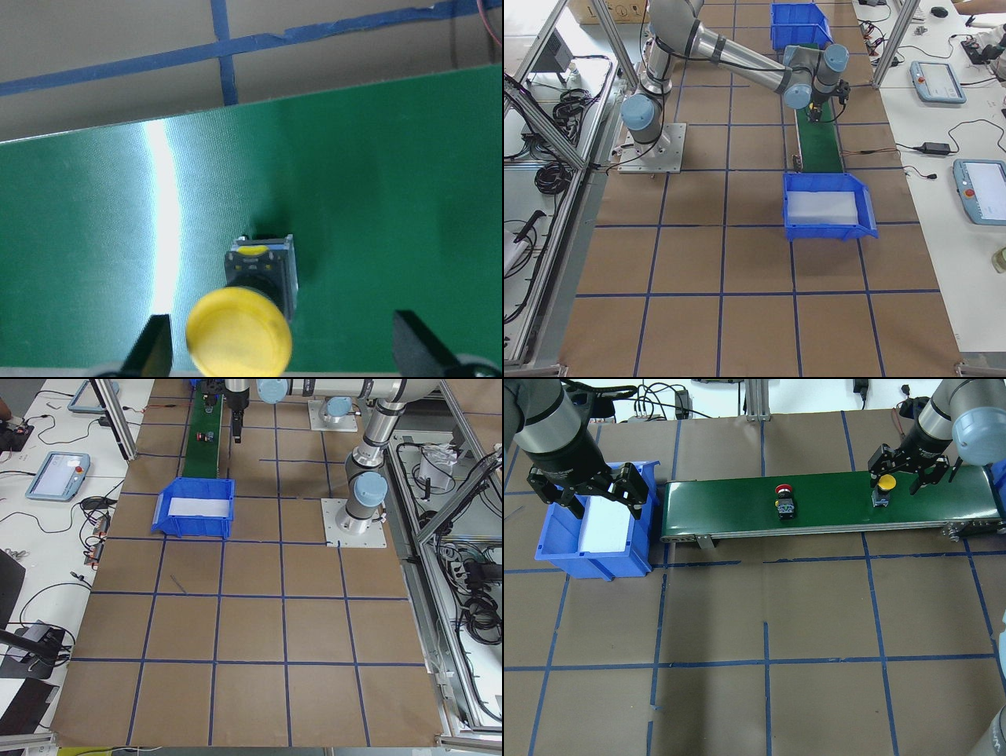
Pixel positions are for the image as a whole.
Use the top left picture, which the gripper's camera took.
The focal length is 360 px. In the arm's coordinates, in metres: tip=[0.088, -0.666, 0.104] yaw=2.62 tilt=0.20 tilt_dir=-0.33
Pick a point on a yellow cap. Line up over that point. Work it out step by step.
Yellow cap: pixel (239, 334)
Where the gripper would land: (279, 319)
Offset right in the picture ~ -0.012 m
Offset up in the picture ~ 0.007 m, ignoring height (the point only appears below the landing spot because of the viewpoint)
Picture right, in the arm's axes = (cos(yaw), sin(yaw)) = (cos(2.62), sin(2.62)) = (-0.867, 0.498)
Picture up, in the arm's axes = (-sin(yaw), cos(yaw)) = (-0.498, -0.867)
Move = offset right * picture right + offset up * picture up = -0.012 * (-0.867, 0.498) + 0.007 * (-0.498, -0.867) = (0.007, -0.012) m
Goal = tip + move = (0.088, -0.666) + (0.007, -0.012) = (0.095, -0.678) m
Distance to move = sqrt(0.007**2 + (-0.012)**2) = 0.014 m
Lined up already (within 0.02 m)? 0.014 < 0.02, so yes
